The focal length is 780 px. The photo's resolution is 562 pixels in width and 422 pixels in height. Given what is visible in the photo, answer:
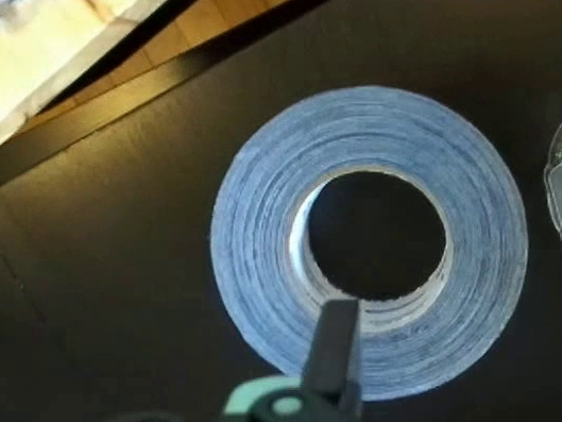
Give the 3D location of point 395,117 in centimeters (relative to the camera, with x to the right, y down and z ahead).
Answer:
(5.4, -4.4, 36.6)

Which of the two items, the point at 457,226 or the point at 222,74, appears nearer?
the point at 457,226

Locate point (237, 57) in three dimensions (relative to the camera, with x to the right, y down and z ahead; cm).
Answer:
(-2.1, -8.1, 42.7)

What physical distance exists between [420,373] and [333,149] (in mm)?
120

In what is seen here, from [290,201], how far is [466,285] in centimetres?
9.5

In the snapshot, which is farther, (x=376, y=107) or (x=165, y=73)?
(x=165, y=73)

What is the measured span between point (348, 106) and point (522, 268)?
0.11 meters

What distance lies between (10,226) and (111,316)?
0.07 m

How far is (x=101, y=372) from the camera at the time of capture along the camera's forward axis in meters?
0.47

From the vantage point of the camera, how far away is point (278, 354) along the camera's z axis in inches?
15.64

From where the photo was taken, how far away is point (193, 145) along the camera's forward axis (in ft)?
1.44

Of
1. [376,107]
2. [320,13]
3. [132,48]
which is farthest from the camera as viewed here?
[132,48]

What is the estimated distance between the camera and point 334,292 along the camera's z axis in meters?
0.42

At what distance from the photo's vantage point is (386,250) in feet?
1.40

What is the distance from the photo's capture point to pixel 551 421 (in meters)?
0.42

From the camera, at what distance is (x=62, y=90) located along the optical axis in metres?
0.46

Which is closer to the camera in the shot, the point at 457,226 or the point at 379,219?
the point at 457,226

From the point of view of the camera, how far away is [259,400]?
11.8cm

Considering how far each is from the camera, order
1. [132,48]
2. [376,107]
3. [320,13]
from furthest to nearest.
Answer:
[132,48] → [320,13] → [376,107]

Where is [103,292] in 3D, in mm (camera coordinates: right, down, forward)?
(-97, 46, 464)

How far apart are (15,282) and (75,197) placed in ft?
0.20

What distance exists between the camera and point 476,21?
1.297 feet

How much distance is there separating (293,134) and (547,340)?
181mm
